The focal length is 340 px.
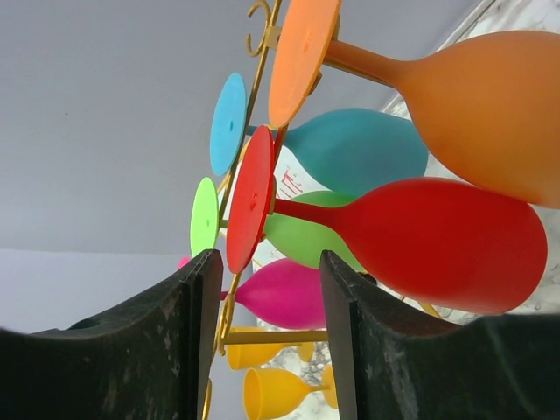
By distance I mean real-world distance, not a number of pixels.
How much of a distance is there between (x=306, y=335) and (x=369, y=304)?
0.814 ft

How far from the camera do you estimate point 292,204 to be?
0.588 ft

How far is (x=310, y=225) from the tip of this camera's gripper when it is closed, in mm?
158

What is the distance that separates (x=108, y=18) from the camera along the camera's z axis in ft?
1.316

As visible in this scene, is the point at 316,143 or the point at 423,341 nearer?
the point at 423,341

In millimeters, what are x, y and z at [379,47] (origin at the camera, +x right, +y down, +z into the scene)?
(142, -243, 502)

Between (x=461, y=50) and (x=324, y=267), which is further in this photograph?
(x=461, y=50)

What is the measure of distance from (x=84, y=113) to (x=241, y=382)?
0.792 m

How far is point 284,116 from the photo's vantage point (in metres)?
0.138

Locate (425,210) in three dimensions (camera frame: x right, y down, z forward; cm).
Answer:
(7.5, -0.1, 18.0)

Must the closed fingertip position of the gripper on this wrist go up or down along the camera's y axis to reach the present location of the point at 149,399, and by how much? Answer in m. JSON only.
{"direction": "down", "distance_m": 0.019}

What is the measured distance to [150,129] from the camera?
1.869 ft

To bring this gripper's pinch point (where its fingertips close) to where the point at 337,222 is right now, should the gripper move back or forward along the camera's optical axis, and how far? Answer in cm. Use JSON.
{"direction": "forward", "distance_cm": 4.0}

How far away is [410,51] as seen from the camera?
51.5 centimetres

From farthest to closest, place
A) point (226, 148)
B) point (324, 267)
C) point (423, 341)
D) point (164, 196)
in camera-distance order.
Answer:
1. point (164, 196)
2. point (226, 148)
3. point (324, 267)
4. point (423, 341)

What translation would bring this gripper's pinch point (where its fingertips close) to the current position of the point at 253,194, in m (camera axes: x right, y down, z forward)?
(-0.009, -0.028, 0.024)

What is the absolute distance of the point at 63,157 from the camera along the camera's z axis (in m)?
0.594

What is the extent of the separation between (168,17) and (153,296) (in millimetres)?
427

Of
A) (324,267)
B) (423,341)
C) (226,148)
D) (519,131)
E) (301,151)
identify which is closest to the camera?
(423,341)

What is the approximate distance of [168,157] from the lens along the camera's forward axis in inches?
25.39

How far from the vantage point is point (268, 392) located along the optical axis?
0.555 m

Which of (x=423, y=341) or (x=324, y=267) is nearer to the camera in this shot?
(x=423, y=341)

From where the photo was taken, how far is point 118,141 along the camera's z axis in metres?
0.580

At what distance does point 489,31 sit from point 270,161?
0.456 meters

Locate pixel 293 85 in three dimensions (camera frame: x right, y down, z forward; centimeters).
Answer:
(0.4, -5.2, 13.9)

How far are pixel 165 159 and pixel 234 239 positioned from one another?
516 millimetres
